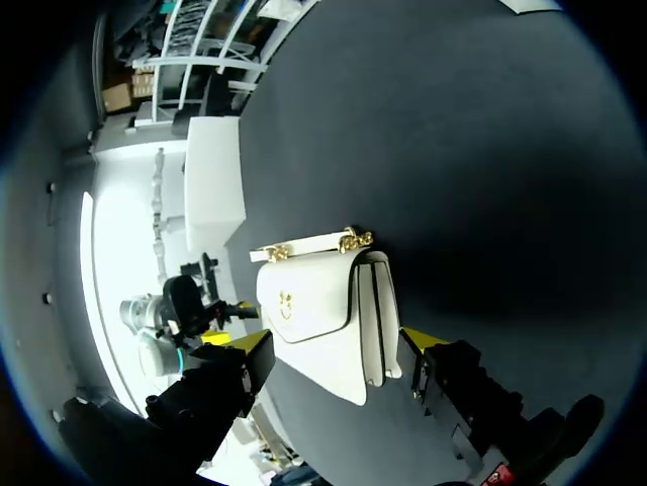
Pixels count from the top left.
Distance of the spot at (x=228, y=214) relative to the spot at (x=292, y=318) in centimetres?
34.6 centimeters

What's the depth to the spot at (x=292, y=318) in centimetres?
21.2 centimeters

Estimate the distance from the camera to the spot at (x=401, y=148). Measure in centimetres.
15.7 centimeters

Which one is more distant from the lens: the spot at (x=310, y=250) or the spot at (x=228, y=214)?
The spot at (x=228, y=214)

